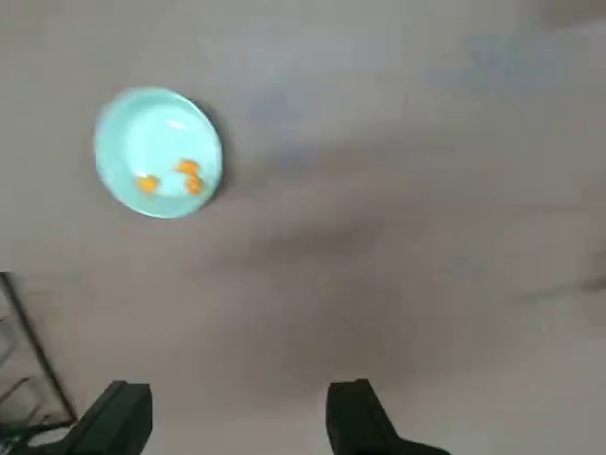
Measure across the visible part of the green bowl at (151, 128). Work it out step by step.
True size ~ 12.3 cm
Opposite edges: (158, 88), (158, 217)
Size in the image = 217 - 88 = 129 px
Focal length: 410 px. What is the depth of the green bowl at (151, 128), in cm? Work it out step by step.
Distance = focal length * true size / size in the image = 410 * 12.3 / 129 = 39.1 cm
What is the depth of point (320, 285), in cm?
47.5
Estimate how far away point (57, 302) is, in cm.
50.1
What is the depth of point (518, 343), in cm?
48.6
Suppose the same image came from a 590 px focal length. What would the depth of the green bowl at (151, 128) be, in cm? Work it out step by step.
Distance = focal length * true size / size in the image = 590 * 12.3 / 129 = 56.3 cm
